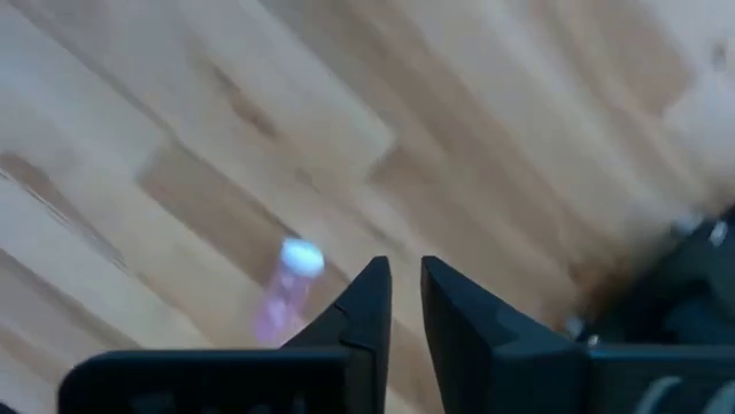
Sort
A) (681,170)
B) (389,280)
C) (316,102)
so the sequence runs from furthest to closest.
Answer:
(681,170), (316,102), (389,280)

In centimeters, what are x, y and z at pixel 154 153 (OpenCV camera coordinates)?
(-13.4, -3.3, 22.5)

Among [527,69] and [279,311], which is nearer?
[527,69]

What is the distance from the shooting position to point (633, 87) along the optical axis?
0.239 meters

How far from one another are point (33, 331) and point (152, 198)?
0.124 m

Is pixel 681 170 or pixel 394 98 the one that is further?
pixel 681 170

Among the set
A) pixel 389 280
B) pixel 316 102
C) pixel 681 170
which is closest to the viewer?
pixel 389 280

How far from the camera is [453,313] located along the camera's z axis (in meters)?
0.075

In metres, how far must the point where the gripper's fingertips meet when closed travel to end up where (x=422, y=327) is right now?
0.173

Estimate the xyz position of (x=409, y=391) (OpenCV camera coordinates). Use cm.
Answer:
(2.7, 13.8, 27.8)

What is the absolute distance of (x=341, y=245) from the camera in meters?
0.248

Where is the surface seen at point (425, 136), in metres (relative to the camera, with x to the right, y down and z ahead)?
(0.033, -0.045, 0.236)

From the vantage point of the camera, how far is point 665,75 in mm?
239

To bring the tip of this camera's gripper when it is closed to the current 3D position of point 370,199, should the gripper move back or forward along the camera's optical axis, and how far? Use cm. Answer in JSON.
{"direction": "forward", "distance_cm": 13.3}

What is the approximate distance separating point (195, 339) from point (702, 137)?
374 millimetres

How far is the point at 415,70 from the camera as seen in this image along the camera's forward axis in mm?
226

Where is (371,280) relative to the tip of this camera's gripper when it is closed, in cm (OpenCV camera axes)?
(-1.1, -0.2, -2.2)

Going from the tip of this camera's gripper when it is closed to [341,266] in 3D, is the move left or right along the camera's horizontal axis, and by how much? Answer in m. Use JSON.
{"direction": "left", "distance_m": 0.032}

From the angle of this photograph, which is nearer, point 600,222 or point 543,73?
point 543,73

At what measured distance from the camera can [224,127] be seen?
0.738 feet

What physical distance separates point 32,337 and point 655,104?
441mm

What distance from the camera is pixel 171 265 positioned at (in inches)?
9.51

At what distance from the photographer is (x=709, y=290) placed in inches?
9.63

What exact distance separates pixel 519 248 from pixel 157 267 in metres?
0.244

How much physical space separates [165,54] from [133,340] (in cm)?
18.9

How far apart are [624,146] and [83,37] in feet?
1.115

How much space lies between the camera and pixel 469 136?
238 mm
